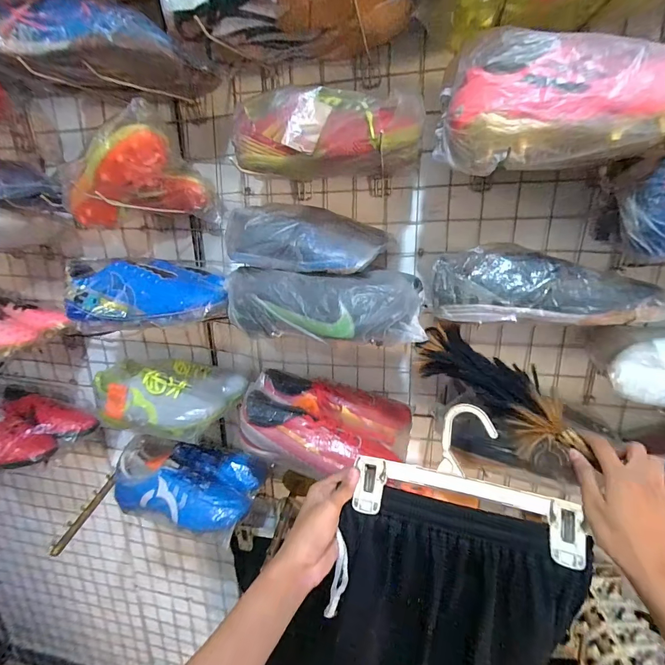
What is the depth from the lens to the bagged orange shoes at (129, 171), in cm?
51.7
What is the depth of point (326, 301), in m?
0.455
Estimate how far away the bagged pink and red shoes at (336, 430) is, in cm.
54.6
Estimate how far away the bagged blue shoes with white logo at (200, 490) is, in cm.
65.8
